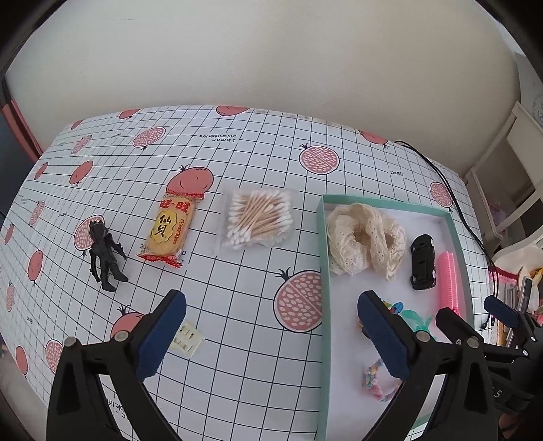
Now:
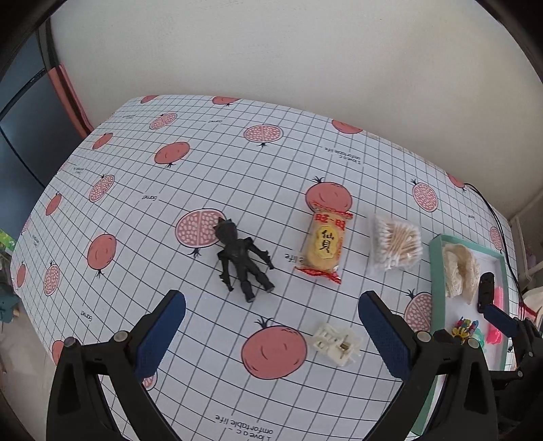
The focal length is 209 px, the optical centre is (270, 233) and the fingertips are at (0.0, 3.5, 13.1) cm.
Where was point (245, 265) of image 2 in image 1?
[105, 258]
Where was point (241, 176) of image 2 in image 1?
[120, 181]
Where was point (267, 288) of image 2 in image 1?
[117, 277]
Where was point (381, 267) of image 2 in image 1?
[229, 245]
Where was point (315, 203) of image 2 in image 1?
[169, 191]
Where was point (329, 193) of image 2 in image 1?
[190, 178]
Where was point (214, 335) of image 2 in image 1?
[93, 322]
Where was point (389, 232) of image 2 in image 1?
[241, 204]
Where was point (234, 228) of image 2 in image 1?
[102, 228]
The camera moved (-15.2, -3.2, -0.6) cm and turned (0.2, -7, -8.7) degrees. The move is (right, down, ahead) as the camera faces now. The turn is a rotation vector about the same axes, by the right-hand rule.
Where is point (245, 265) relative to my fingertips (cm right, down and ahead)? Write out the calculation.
Same point in image 1: (105, 258)
Lens distortion: too large to triangulate
Depth ≈ 22.2 cm
Right of the camera = (x − centre x) × depth / focal length = (245 − 270) × 22.2 / 209 = -2.7 cm
Down from the camera = (y − centre y) × depth / focal length = (265 − 233) × 22.2 / 209 = 3.4 cm
Offset = (right, down, depth) − fingertips = (-2.7, 3.4, 22.2) − (0.0, 3.5, 13.1) = (-2.7, -0.1, 9.1) cm
Is that point where the fingertips would close? no
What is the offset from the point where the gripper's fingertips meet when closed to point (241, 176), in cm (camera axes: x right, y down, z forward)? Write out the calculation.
Same point in image 1: (120, 181)
Lens distortion: too large to triangulate
Depth ≈ 30.4 cm
Right of the camera ≈ -4.4 cm
Down from the camera ≈ -8.6 cm
Offset = (right, down, depth) − fingertips = (-4.4, -8.6, 30.4) − (0.0, 3.5, 13.1) = (-4.4, -12.1, 17.3) cm
Is that point where the fingertips would close? no
